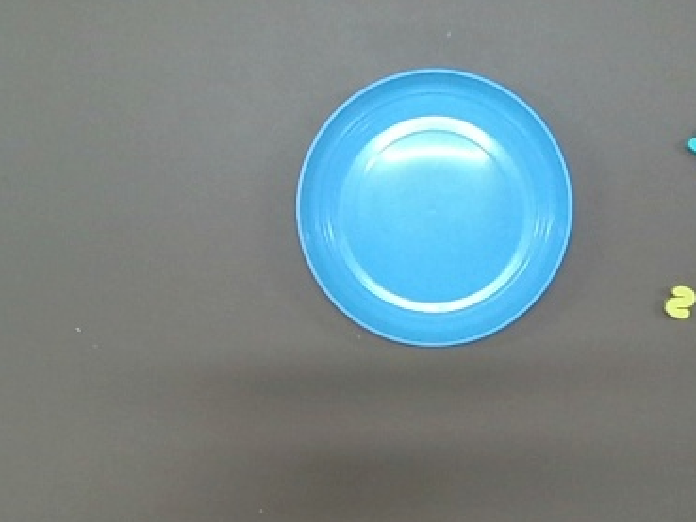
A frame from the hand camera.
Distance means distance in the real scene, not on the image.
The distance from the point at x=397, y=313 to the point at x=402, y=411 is 8.1 cm.
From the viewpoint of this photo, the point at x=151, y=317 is 57.3 cm away.
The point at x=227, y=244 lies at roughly 56.5 cm from the camera.
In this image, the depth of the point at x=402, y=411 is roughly 56.3 cm.
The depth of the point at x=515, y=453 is 55.8 cm.
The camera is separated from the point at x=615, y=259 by 54.2 cm.
